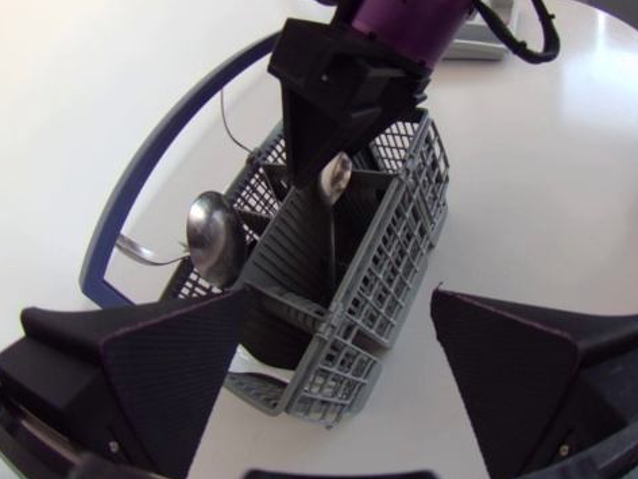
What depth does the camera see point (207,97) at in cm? 12.9 cm
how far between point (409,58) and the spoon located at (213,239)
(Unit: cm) 12.8 cm
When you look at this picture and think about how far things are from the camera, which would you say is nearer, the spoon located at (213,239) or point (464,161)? the spoon located at (213,239)
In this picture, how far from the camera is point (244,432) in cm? 25.4 cm
